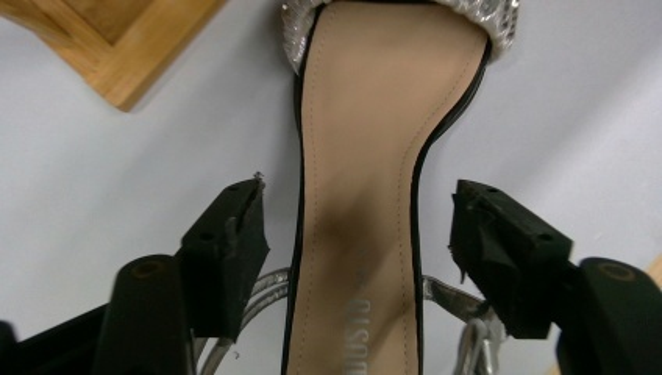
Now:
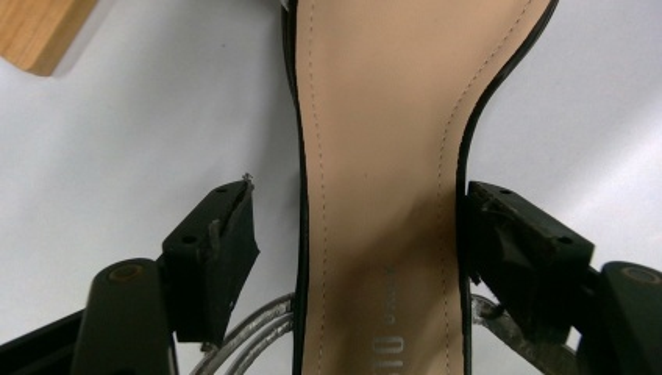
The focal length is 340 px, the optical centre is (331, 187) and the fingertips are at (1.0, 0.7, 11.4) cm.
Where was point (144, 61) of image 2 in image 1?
[195, 103]
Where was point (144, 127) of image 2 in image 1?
[186, 149]
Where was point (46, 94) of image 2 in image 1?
[122, 125]
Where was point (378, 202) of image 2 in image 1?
[356, 200]
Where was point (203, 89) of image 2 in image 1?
[234, 124]
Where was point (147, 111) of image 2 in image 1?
[191, 138]
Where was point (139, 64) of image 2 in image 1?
[192, 105]
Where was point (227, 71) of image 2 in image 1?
[252, 112]
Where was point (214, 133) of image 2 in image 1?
[237, 154]
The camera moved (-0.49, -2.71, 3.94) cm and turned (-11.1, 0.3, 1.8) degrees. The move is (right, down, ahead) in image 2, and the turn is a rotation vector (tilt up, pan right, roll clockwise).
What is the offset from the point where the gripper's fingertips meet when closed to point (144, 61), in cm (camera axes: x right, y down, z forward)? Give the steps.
Match in image 1: (195, 103)
Lens distortion: small
With the camera's turn undone = (195, 103) rotated by (11.1, -0.3, -1.8) degrees = (180, 33)
Parallax in x = 180 - 144 = 36 px
Pixels from centre = 180 - 331 = -151 px
Depth = (focal length × move right - pixels from centre × move ahead) / parallax = (340 × (-0.49) - (-151) × 3.94) / 36 = (-166.6 - (-594.94)) / 36 = 428.34 / 36 = 11.9 cm
Right of the camera = (x - centre x) × depth / focal length = (144 - 331) × 11.9 / 340 = -6.5 cm
Down from the camera = (y - centre y) × depth / focal length = (61 - 187) × 11.9 / 340 = -4.4 cm
Offset = (right, down, depth) - fingertips = (-6.5, -4.4, 11.9) - (1.0, 0.7, 11.4) = (-7.5, -5.1, 0.5) cm
Between the fingers? no
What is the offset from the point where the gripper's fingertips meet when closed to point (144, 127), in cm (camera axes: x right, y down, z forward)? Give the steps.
Match in image 1: (186, 149)
Lens distortion: small
With the camera's turn undone = (186, 149) rotated by (11.1, -0.3, -1.8) degrees = (176, 85)
Parallax in y = 85 - 127 = -42 px
Pixels from centre = 85 - 187 = -102 px
Depth = (focal length × move down - pixels from centre × move ahead) / parallax = (340 × (-2.71) - (-102) × 3.94) / (-42) = (-921.4 - (-401.88)) / (-42) = -519.52 / (-42) = 12.4 cm
Right of the camera = (x - centre x) × depth / focal length = (144 - 331) × 12.4 / 340 = -6.8 cm
Down from the camera = (y - centre y) × depth / focal length = (127 - 187) × 12.4 / 340 = -2.2 cm
Offset = (right, down, depth) - fingertips = (-6.8, -2.2, 12.4) - (1.0, 0.7, 11.4) = (-7.8, -2.9, 1.0) cm
Between the fingers? no
